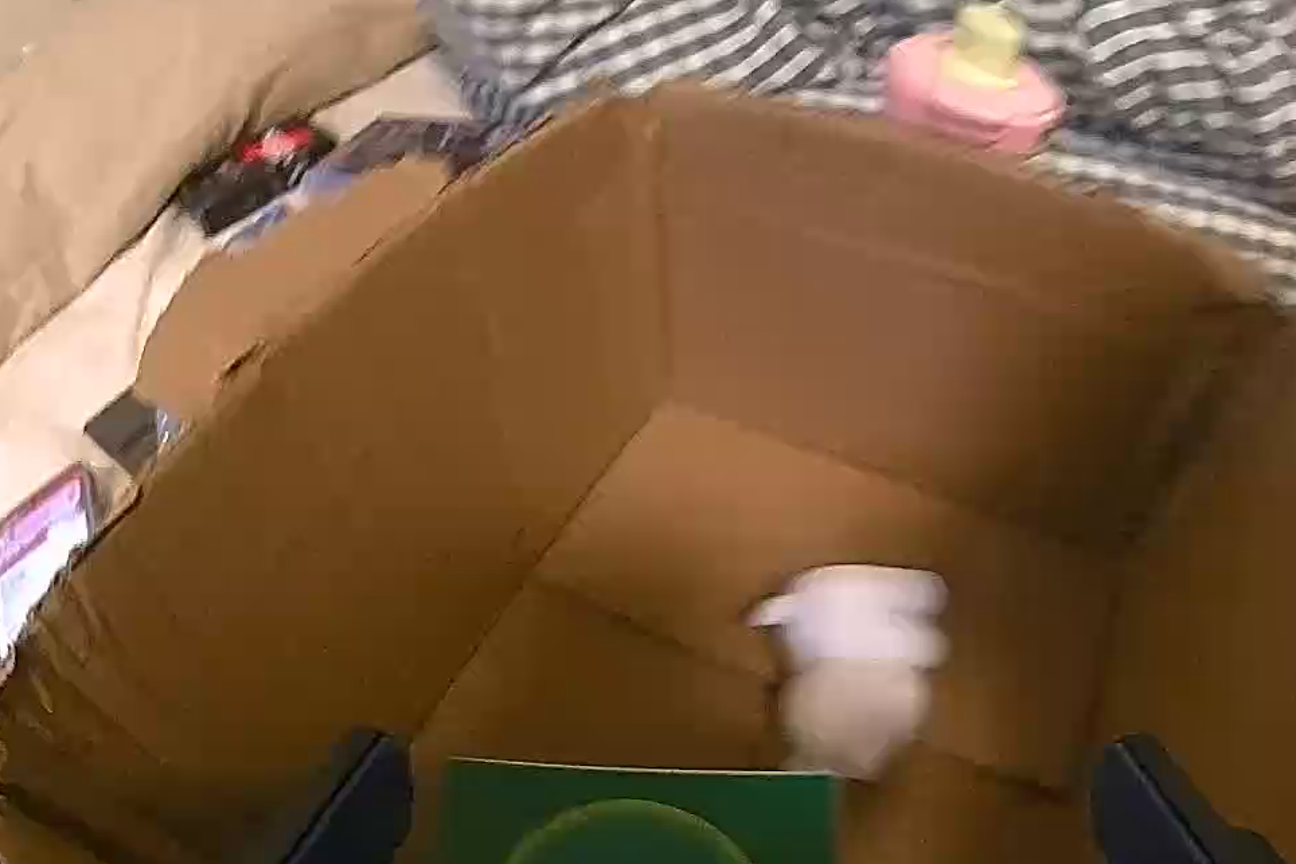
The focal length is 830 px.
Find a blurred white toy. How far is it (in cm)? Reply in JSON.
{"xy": [857, 665], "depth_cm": 23.4}
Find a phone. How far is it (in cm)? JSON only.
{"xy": [43, 551], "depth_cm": 27.4}
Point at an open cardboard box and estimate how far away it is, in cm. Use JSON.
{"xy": [917, 282], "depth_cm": 25.5}
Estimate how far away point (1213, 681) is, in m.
0.179
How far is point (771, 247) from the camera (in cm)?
27.1
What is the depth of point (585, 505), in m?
0.313
